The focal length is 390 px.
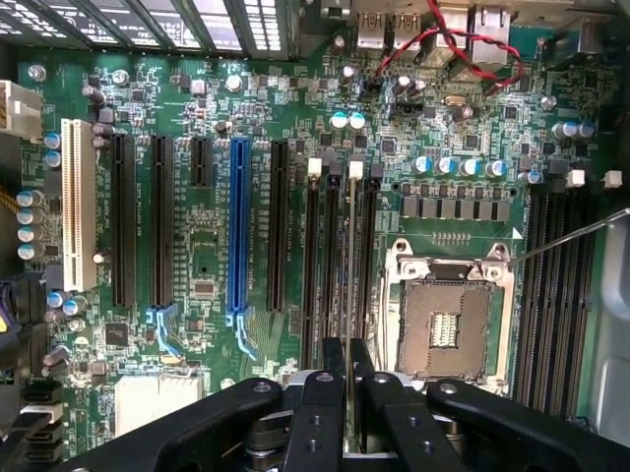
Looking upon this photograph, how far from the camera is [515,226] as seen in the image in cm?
21.8

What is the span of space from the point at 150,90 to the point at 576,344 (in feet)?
0.91

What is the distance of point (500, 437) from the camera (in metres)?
0.09

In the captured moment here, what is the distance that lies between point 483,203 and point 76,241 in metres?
0.21

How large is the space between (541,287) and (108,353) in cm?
24.9

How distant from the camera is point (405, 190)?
212 millimetres

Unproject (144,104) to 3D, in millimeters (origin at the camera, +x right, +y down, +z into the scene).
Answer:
(-90, -72, 203)

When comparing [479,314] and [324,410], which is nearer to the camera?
[324,410]

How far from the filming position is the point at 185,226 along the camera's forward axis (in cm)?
21.1

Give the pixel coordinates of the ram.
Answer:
(351,266)

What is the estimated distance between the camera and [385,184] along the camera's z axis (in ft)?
0.70

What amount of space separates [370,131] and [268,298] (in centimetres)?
10.6

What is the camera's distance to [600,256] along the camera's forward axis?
223mm

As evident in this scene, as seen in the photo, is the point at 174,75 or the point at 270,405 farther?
the point at 174,75

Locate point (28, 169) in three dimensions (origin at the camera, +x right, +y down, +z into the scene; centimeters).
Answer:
(-15.2, -3.8, 20.3)

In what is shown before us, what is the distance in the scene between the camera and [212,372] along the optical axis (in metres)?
0.22

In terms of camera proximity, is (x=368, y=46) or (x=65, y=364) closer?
(x=368, y=46)

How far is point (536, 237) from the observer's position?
0.705 ft
